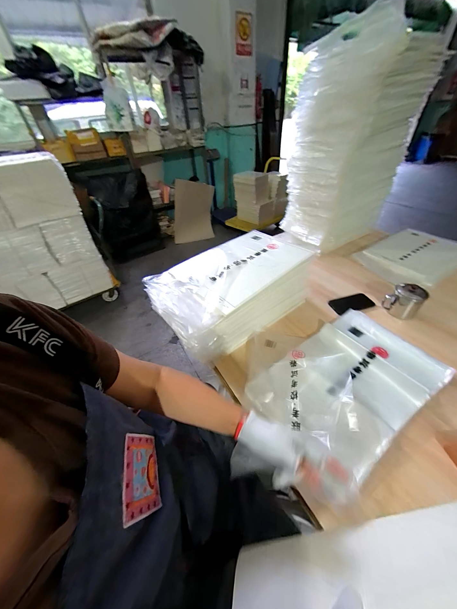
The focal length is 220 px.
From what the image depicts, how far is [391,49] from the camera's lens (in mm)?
593

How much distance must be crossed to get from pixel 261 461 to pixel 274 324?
17.76 inches

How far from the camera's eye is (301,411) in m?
0.512

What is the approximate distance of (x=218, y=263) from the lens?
0.659 metres

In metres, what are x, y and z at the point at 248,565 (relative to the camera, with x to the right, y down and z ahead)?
(0.030, 0.393, 0.326)

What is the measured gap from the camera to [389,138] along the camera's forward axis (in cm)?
81.8

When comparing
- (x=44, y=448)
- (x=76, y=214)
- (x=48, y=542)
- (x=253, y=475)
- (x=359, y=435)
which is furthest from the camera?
(x=76, y=214)

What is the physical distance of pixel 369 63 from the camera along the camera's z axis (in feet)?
2.044

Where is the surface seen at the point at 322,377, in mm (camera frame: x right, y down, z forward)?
(242, 188, 556)

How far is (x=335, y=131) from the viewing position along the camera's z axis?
757 millimetres

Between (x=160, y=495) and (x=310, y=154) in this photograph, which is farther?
(x=310, y=154)

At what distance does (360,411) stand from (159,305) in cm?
54.9

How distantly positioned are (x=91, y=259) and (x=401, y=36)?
212.3 centimetres

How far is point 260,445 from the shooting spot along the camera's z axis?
0.348m

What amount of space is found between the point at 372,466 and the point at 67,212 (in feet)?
7.003

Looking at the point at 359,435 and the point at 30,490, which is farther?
the point at 359,435

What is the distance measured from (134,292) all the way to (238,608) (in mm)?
2373

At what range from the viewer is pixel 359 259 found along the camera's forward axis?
952 mm

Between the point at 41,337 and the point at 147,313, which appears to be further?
the point at 147,313

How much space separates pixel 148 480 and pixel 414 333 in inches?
31.50

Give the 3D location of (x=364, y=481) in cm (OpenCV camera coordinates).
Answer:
(26.7, 34.7, 42.6)

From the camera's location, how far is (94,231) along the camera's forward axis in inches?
81.39

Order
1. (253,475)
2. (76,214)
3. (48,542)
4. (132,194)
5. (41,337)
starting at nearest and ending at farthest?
(48,542) < (41,337) < (253,475) < (76,214) < (132,194)
